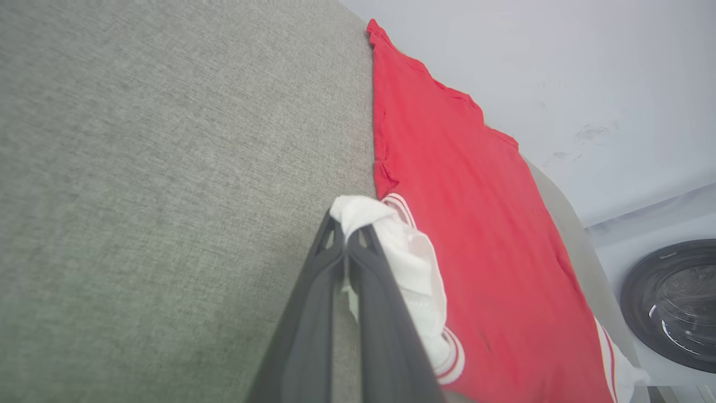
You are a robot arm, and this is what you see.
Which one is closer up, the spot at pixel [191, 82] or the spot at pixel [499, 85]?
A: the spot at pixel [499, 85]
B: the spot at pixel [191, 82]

B

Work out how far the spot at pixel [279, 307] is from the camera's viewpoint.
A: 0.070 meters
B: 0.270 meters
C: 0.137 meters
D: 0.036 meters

C

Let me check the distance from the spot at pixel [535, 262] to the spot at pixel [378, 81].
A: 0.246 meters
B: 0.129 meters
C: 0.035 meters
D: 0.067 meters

A

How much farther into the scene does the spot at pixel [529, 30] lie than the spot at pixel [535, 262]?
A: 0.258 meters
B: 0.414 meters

A

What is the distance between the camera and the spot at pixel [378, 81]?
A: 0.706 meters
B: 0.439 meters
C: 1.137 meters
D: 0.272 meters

D

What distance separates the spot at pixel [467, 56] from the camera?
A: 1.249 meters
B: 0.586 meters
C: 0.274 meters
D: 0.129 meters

B

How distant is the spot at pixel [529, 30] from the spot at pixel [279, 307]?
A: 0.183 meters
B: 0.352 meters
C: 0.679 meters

C

